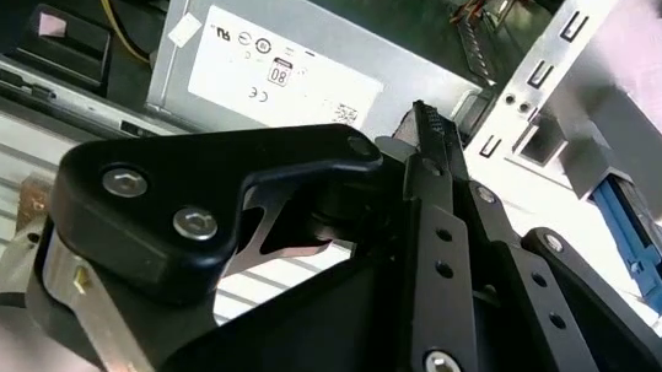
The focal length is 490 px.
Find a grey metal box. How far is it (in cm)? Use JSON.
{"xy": [290, 32], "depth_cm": 20.3}
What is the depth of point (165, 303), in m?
0.074
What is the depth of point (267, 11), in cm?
19.9
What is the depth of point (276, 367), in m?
0.064
